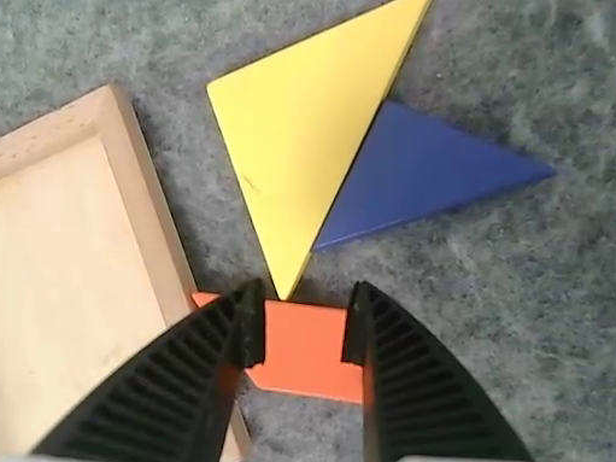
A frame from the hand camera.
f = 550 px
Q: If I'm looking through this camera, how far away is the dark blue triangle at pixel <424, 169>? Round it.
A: about 15 centimeters
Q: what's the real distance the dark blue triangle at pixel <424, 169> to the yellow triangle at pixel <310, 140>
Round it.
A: about 3 centimeters
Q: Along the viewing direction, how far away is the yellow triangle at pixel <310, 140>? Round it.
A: about 16 centimeters
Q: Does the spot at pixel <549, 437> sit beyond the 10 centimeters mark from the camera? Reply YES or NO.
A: YES
